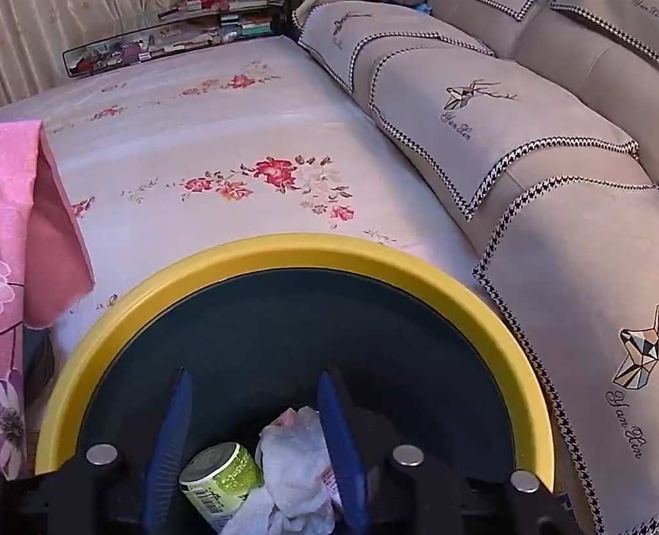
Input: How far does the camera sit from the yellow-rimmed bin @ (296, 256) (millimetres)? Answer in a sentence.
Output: The z-distance from the camera to the yellow-rimmed bin @ (296, 256) is 219 millimetres.
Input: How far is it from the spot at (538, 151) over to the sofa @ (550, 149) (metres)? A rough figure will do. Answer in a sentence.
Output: distance from the spot at (538, 151) to the sofa @ (550, 149) is roughly 0.03 metres
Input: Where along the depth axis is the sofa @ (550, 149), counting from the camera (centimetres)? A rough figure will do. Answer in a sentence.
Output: The range from the camera to the sofa @ (550, 149) is 69 centimetres.
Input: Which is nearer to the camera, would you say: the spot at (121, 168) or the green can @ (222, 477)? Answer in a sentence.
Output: In the comparison between the spot at (121, 168) and the green can @ (222, 477), the closer to the camera is the green can @ (222, 477).
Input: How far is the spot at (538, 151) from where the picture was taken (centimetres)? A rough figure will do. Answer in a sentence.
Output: Looking through the camera, the spot at (538, 151) is about 69 centimetres away.
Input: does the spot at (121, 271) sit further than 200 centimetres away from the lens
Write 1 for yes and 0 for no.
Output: 0
